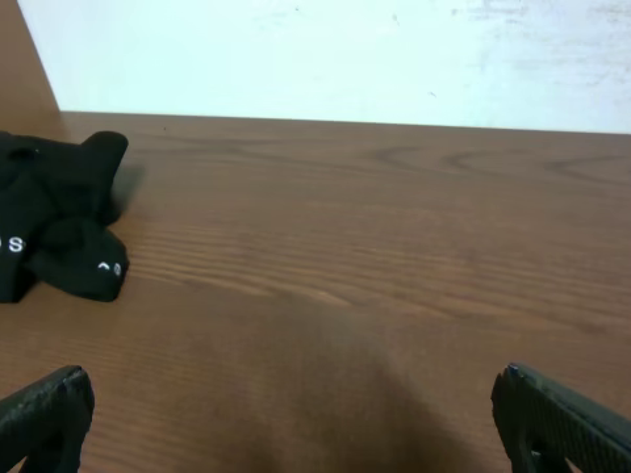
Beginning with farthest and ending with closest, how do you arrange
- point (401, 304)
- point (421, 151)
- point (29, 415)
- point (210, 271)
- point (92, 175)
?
point (421, 151)
point (92, 175)
point (210, 271)
point (401, 304)
point (29, 415)

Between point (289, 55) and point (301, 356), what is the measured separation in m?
0.426

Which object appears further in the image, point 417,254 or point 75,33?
point 75,33

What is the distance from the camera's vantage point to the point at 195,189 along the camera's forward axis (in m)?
0.469

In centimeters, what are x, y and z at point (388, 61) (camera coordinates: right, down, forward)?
(9.3, -22.5, 55.0)

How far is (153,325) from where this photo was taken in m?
0.314

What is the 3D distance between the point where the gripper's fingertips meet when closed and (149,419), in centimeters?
20.1

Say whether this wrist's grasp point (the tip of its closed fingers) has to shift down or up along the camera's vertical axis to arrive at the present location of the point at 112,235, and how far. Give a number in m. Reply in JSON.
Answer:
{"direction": "up", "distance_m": 0.034}

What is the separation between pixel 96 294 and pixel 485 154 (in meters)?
0.444

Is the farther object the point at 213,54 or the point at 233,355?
the point at 213,54

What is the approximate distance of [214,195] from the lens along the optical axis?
457 millimetres

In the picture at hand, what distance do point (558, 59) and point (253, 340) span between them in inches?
19.27

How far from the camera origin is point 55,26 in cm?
59.7

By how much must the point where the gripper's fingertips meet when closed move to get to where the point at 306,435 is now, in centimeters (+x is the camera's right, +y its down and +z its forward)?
(0.1, 8.1, 15.1)

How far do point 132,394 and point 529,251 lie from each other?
33.1 centimetres

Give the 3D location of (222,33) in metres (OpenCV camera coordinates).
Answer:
(-0.124, -0.272, 0.565)

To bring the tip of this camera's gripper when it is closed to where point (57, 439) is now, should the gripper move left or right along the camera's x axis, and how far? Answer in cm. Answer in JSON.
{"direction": "left", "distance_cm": 4.5}

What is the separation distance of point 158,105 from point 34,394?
0.643 metres

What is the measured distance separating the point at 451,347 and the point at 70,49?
2.168 feet

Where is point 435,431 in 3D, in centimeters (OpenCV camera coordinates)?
(6.9, 11.2, 24.7)

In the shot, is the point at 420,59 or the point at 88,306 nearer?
the point at 88,306

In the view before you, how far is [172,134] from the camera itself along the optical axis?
589mm

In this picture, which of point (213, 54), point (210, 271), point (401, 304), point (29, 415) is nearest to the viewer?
point (29, 415)

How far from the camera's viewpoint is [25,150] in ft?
1.341

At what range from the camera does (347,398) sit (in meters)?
0.264

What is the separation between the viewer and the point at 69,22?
0.590 meters

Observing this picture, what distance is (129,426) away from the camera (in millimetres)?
250
